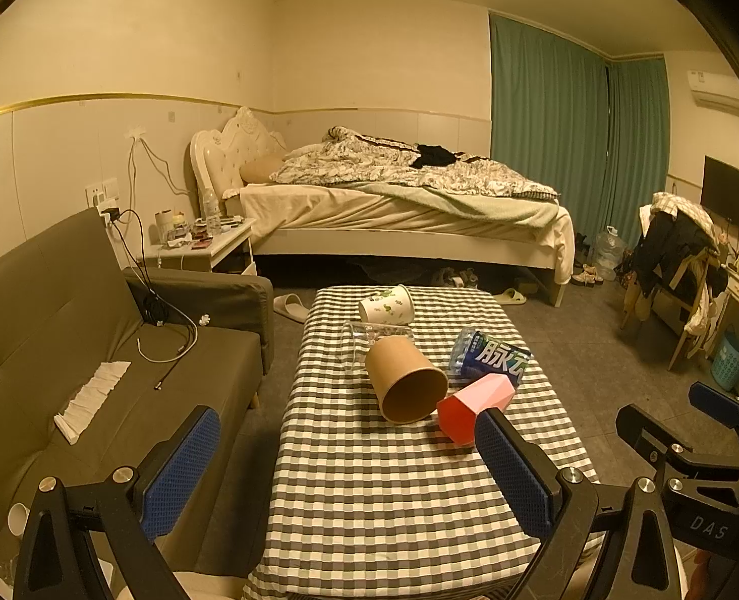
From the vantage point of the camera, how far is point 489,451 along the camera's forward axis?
0.10 meters

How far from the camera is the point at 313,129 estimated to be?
2.62 metres

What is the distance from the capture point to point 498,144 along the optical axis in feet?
8.76

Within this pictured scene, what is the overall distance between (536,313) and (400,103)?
2215 mm

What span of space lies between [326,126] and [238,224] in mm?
1849

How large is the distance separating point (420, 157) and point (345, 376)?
1968 millimetres

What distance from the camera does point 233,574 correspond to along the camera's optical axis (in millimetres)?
470

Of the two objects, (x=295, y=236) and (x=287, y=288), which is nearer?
(x=295, y=236)

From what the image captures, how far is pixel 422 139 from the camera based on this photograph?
2671 mm

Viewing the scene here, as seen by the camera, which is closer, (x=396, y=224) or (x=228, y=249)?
(x=228, y=249)

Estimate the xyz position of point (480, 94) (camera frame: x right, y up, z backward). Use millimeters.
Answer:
(1120, 2033, -2423)

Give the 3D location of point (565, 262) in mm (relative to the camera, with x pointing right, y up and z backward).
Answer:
(1134, 233, -1532)

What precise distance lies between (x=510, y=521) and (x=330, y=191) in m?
1.52

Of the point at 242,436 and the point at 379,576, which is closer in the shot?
the point at 379,576

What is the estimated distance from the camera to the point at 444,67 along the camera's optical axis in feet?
7.59

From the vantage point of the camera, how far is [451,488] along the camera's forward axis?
0.931 ft

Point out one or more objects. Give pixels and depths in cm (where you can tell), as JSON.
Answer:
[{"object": "brown paper cup", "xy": [405, 383]}, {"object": "pink faceted cup", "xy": [474, 406]}, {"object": "clear glass cup", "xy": [358, 339]}, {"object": "blue-labelled water bottle", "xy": [492, 360]}, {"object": "checkered table", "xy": [384, 504], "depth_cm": 26.8}, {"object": "bed", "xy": [399, 202], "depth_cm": 149.3}]

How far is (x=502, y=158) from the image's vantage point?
2.73 meters
